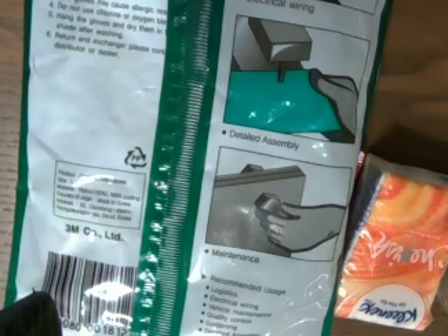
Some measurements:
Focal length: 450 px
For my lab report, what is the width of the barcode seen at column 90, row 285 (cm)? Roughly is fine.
Something like 4 cm.
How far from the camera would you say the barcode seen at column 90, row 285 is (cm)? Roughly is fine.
Approximately 18 cm.
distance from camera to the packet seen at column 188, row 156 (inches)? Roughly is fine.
Roughly 7 in from the viewpoint.
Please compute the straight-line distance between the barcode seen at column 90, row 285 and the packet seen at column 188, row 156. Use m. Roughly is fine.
That's roughly 0.07 m.
